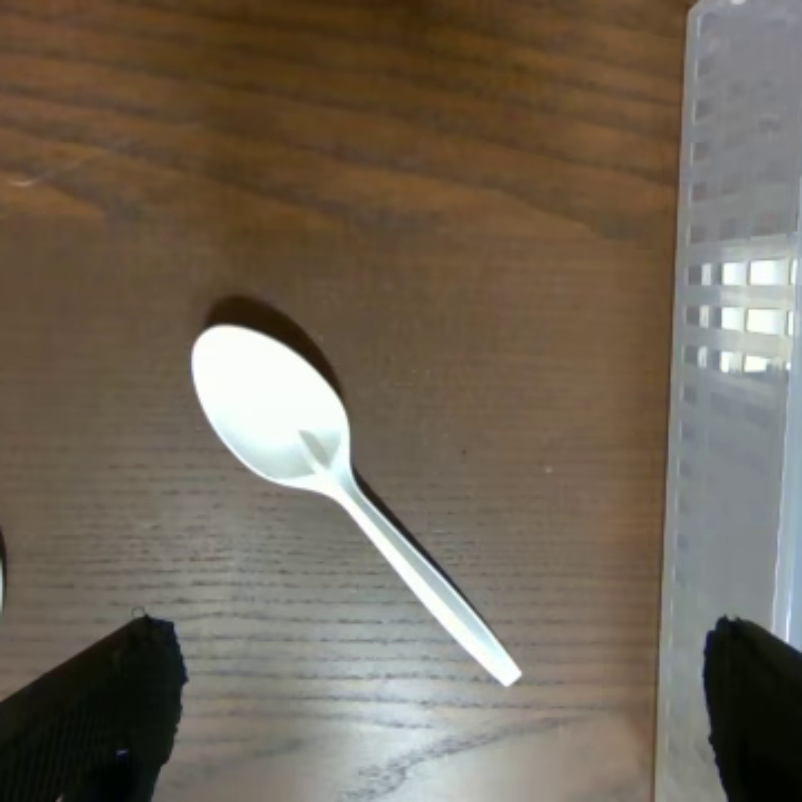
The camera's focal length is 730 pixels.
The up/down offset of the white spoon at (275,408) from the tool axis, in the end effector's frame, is 3.3 cm down.
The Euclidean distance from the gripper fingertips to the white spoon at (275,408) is 15.2 cm.
